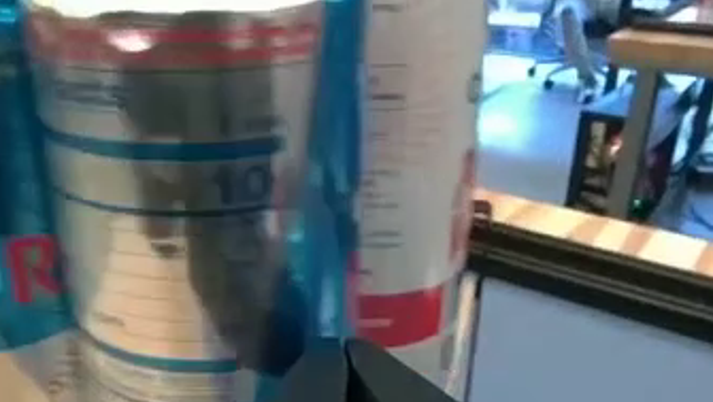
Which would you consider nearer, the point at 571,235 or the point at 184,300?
the point at 184,300

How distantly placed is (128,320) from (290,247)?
28mm

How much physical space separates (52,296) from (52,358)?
13mm

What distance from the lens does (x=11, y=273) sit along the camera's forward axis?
11.3 cm

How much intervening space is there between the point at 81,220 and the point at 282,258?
3.1 centimetres

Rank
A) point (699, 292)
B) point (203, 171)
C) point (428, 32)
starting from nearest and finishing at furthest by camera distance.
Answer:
point (203, 171) < point (428, 32) < point (699, 292)

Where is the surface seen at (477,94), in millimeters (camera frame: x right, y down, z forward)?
(30, -26, 180)

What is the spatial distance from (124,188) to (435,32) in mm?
90

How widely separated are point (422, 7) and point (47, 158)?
0.295ft

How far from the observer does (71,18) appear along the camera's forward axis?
8.8cm

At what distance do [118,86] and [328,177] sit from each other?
0.114 ft

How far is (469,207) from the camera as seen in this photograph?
194 millimetres

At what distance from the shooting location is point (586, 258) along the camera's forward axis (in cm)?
61.7

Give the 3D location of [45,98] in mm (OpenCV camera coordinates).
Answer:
(-46, -15, 98)

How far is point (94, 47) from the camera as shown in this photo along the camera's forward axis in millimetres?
88

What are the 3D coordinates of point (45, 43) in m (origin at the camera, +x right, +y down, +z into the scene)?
(-0.043, -0.022, 0.092)

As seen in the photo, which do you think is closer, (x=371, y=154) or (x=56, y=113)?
(x=56, y=113)

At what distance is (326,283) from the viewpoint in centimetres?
11.4

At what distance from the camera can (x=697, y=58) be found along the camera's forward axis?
1723mm

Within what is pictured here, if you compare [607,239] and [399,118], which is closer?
[399,118]

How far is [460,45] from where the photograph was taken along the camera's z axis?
0.168 m

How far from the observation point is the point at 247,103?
0.093 meters

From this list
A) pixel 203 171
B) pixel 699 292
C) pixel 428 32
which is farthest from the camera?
pixel 699 292
